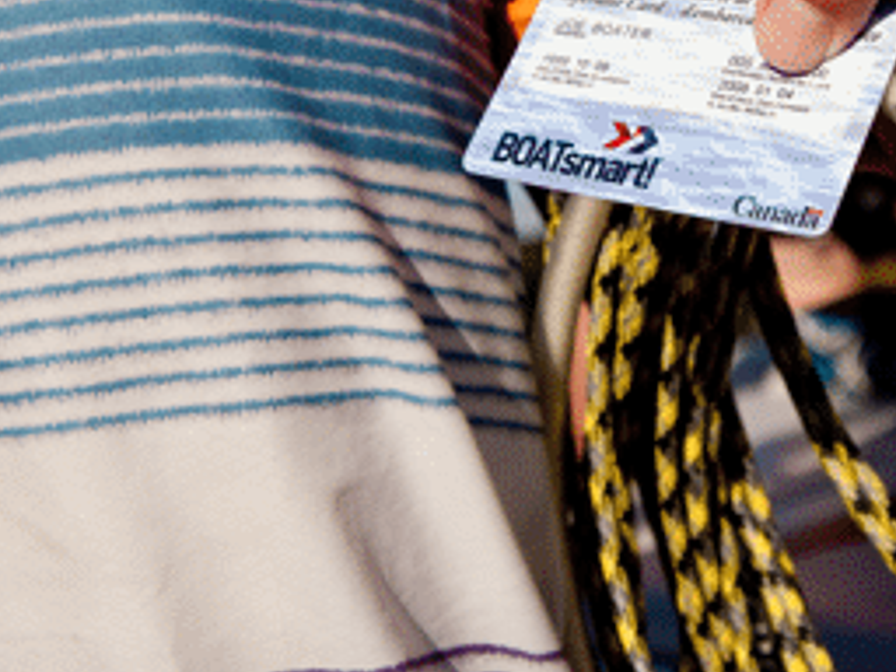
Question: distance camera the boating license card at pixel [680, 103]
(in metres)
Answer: Approximately 0.375 m.

